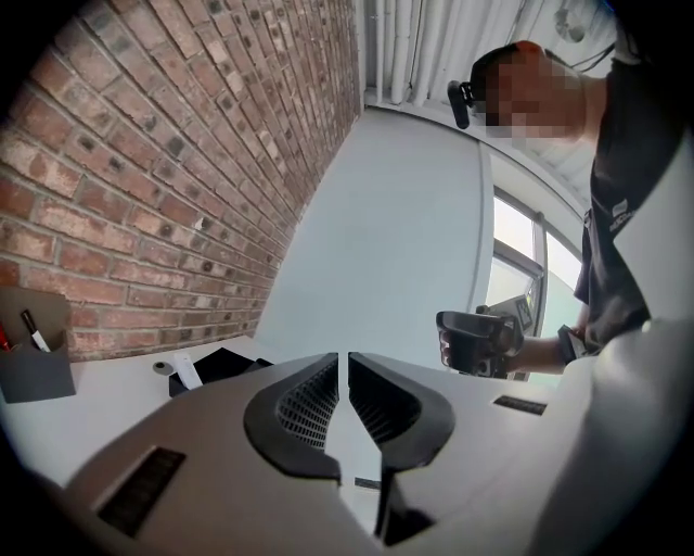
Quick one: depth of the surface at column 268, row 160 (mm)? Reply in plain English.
From the viewpoint of this photo, the surface at column 268, row 160 is 489 mm away.
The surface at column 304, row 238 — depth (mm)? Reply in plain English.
Along the camera's viewing axis, the surface at column 304, row 238 is 883 mm out.
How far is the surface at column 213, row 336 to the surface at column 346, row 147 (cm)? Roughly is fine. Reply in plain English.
The surface at column 213, row 336 and the surface at column 346, row 147 sit about 134 cm from each other.
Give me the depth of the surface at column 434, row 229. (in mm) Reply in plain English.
The camera sees the surface at column 434, row 229 at a depth of 838 mm.
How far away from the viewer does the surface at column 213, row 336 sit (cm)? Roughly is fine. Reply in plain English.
The surface at column 213, row 336 appears at a camera distance of 51 cm.
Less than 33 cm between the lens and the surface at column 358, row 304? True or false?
False.
